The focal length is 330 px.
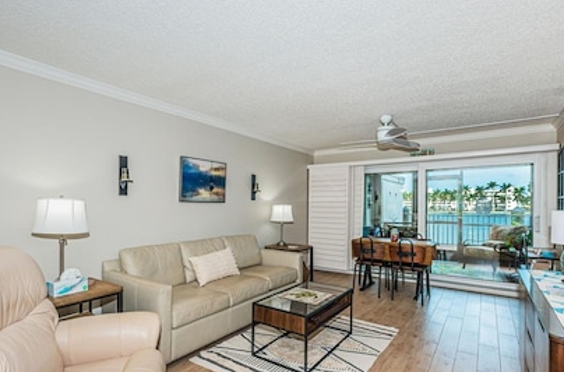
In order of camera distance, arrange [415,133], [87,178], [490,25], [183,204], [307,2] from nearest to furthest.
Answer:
[307,2] → [490,25] → [87,178] → [183,204] → [415,133]

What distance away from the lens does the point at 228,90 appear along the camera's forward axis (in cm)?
335

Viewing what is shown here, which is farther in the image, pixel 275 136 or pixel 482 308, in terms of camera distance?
pixel 275 136

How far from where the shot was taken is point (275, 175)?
19.2 feet

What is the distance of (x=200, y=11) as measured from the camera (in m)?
1.97

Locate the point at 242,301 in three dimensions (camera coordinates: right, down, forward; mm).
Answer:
(-441, 1203, 3300)

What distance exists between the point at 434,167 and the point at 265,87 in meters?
3.65

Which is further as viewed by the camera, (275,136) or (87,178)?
(275,136)

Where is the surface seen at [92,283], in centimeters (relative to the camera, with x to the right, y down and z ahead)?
(-166, 84, 260)

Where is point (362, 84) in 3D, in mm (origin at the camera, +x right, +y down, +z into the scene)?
(733, -964, 3316)

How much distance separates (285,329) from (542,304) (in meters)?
1.66

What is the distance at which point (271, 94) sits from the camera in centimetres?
352

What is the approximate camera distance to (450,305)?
14.9ft

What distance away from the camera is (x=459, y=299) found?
15.9 ft

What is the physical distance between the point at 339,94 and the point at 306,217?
3.61m

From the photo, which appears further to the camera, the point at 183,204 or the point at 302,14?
the point at 183,204

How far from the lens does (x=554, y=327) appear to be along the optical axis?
163cm

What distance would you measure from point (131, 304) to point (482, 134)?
5.52 metres

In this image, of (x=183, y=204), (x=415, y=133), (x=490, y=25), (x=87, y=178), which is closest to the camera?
(x=490, y=25)

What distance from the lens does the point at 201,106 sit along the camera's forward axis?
387cm

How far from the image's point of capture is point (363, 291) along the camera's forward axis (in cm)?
508

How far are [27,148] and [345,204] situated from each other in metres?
5.07

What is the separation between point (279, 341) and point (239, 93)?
8.27 ft
